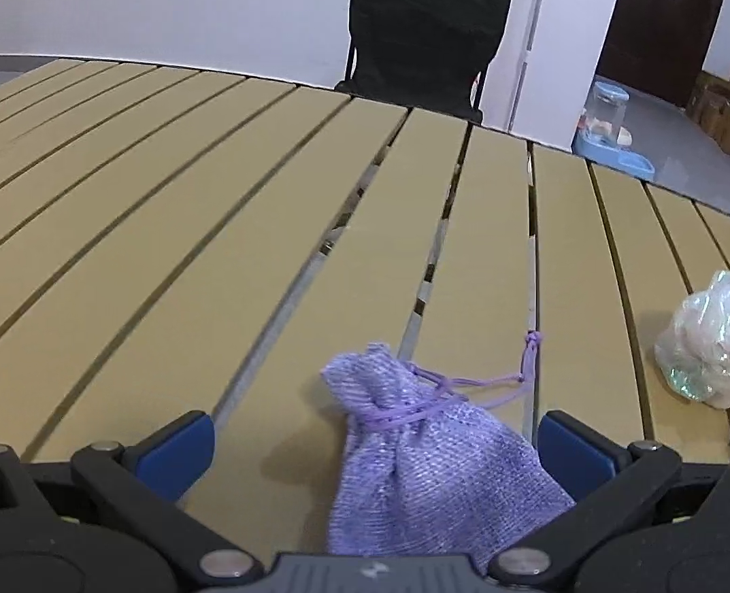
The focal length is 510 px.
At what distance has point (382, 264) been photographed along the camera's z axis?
0.28 meters

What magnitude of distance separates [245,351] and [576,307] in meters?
0.18

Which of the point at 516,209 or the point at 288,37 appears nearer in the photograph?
the point at 516,209

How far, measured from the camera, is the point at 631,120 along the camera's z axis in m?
2.61

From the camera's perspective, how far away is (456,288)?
266 millimetres

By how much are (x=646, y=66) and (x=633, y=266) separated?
383.4 centimetres

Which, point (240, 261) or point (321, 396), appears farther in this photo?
point (240, 261)

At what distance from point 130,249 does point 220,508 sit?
6.19 inches

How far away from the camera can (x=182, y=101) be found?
16.83 inches

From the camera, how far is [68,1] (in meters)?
1.65

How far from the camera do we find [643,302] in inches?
11.05

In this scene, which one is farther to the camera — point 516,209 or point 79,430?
point 516,209

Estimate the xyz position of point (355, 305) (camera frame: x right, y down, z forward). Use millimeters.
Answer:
(-5, 4, 246)

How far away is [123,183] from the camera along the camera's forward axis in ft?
1.00

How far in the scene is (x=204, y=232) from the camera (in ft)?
0.90

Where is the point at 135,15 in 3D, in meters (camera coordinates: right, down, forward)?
(-0.918, -1.104, 1.640)

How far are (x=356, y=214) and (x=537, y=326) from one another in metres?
0.13

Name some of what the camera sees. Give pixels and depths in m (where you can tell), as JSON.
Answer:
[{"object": "purple knitted drawstring pouch", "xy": [420, 462], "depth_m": 0.153}, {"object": "crumpled clear plastic wrap ball", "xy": [716, 347]}, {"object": "slatted tan table", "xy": [107, 217], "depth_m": 0.274}, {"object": "black chair", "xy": [420, 35], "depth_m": 1.047}]
